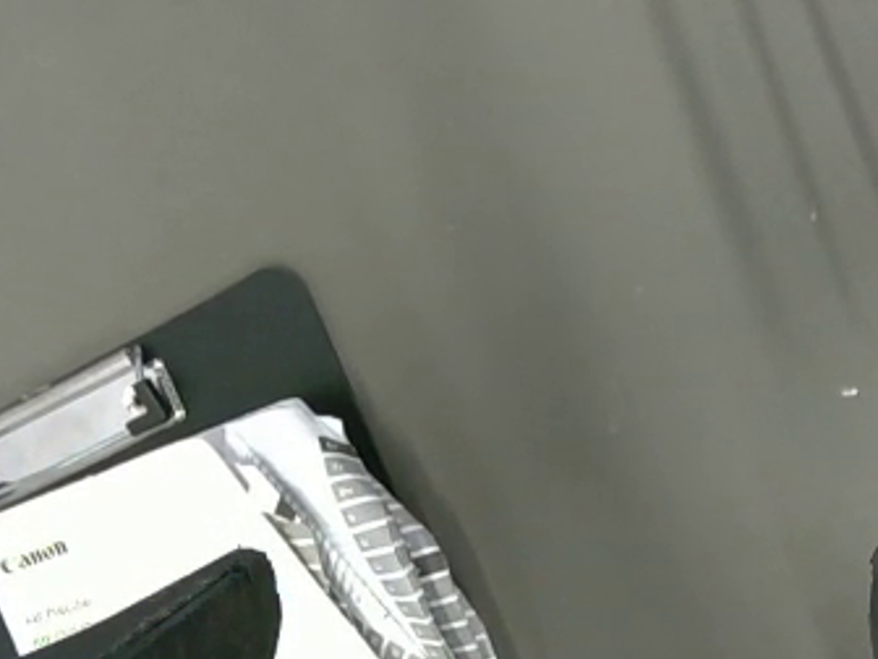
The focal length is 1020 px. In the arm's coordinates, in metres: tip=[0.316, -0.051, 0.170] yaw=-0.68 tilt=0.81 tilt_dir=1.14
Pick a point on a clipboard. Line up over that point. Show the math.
Clipboard: at (249, 349)
Where the gripper would land: (711, 459)
Gap right in the picture ≈ -0.148 m
Gap up in the picture ≈ 0.033 m
Picture right, in the arm's axes = (cos(yaw), sin(yaw)) = (cos(-0.68), sin(-0.68)) = (0.778, -0.629)
Picture up, in the arm's axes = (-sin(yaw), cos(yaw)) = (0.629, 0.778)
Move = gap right × picture right + gap up × picture up = -0.148 × (0.778, -0.629) + 0.033 × (0.629, 0.778) = (-0.094, 0.119) m
Goal = tip + move = (0.316, -0.051) + (-0.094, 0.119) = (0.222, 0.068) m
Length of the move = √((-0.094)² + 0.119²) = 0.152 m
Lined up before the move (within 0.02 m)? 0.152 ≥ 0.02, so no
